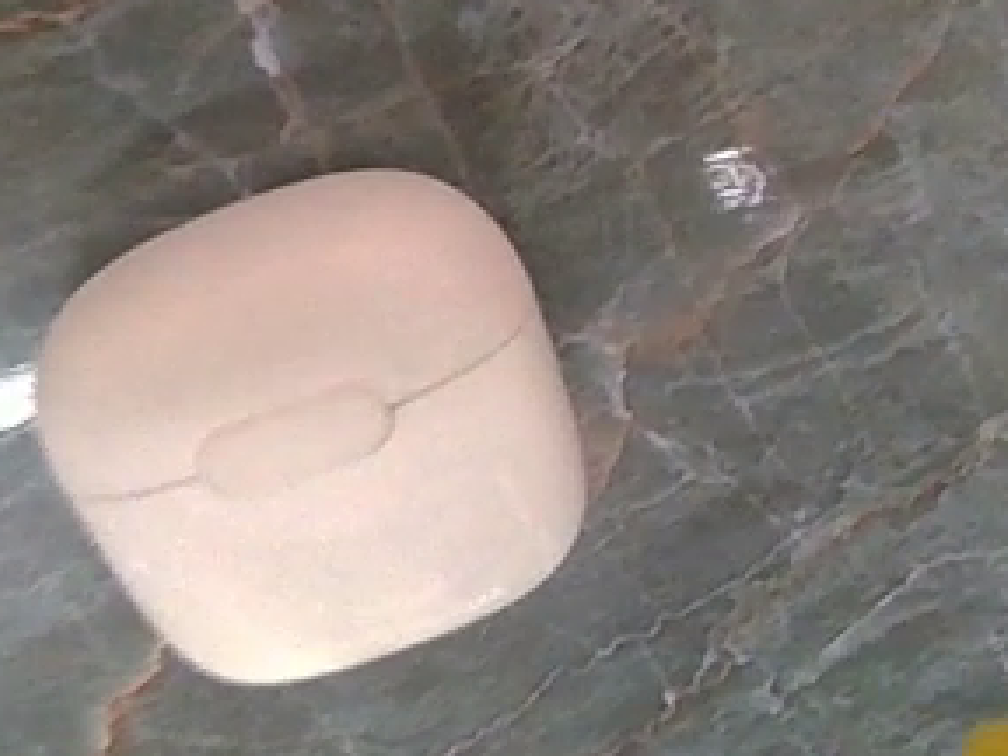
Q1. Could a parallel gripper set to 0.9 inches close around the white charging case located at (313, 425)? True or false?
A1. False

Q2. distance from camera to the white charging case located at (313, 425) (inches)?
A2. Approx. 4.5 inches

